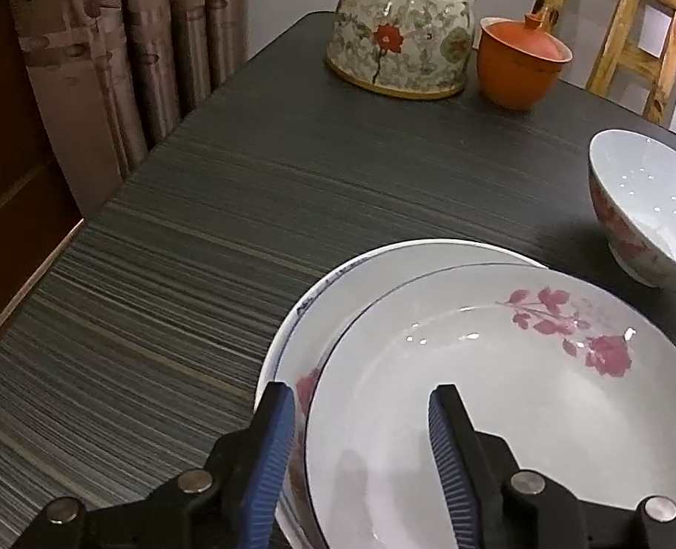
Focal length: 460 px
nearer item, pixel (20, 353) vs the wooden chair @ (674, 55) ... pixel (20, 353)
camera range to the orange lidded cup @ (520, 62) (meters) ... 0.333
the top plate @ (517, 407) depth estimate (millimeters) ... 182
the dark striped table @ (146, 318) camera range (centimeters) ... 21.6
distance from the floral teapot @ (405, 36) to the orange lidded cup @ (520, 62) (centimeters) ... 10.1
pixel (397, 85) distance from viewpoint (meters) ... 0.359
